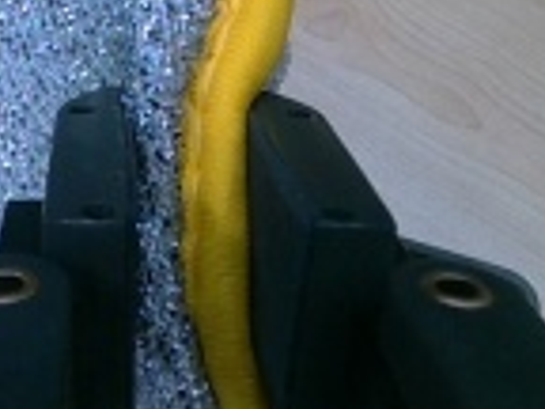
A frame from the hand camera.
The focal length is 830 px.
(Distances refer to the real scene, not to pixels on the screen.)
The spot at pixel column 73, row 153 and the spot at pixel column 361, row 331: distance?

approximately 3.3 cm

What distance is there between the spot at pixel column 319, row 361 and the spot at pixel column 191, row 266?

approximately 1.9 cm

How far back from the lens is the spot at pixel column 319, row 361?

approximately 8.1 cm

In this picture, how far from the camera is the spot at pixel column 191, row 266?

approximately 9.2 cm

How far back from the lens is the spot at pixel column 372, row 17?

approximately 28.2 cm

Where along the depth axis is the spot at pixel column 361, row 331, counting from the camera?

approximately 8.0 cm

